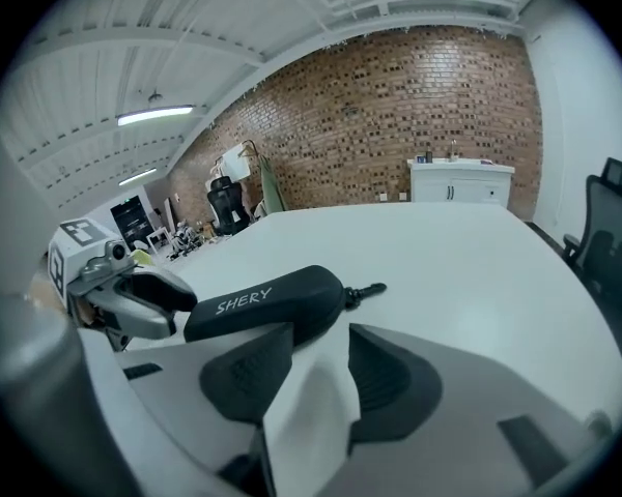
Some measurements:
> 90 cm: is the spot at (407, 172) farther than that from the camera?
yes
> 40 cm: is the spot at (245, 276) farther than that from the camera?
no
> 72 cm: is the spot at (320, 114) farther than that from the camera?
yes
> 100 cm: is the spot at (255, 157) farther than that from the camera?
yes
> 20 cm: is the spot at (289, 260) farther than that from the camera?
yes
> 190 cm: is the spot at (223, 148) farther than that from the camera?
yes
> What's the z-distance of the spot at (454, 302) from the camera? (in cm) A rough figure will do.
13
